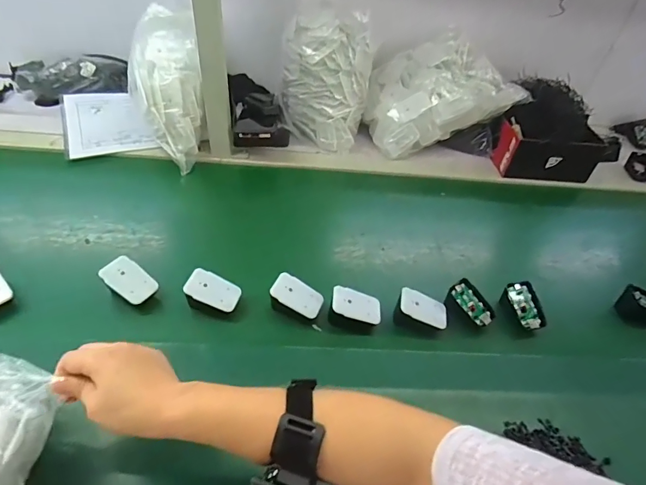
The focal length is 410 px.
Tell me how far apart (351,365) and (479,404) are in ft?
0.529

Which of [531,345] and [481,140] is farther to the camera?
[481,140]

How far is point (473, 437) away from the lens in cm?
28.0

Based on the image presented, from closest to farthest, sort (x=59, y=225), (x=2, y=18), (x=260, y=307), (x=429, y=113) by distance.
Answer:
(x=260, y=307) < (x=59, y=225) < (x=429, y=113) < (x=2, y=18)

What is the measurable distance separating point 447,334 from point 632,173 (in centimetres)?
63.5

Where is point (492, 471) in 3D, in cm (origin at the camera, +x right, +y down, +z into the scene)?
(10.4, 14.0, 25.0)

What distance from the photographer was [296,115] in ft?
2.729

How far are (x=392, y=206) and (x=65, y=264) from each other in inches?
22.23

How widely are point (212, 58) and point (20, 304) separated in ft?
1.489

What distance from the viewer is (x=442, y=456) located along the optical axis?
275 millimetres

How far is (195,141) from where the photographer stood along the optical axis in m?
0.748

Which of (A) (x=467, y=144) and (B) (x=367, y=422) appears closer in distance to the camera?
(B) (x=367, y=422)

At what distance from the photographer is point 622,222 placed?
0.819 meters

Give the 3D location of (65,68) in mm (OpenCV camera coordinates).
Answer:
(-510, -344, 809)

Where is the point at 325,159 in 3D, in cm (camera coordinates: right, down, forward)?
(0.5, -16.9, 83.1)

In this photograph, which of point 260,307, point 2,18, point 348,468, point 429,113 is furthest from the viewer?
point 2,18

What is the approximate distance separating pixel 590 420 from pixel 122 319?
64.0 cm

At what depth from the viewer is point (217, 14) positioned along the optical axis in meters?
0.613

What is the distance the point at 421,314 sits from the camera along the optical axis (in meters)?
0.539

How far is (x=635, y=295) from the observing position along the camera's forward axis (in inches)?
23.19

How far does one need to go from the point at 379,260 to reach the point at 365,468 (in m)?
0.399

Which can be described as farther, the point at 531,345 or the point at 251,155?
the point at 251,155

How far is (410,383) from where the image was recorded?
21.46 inches
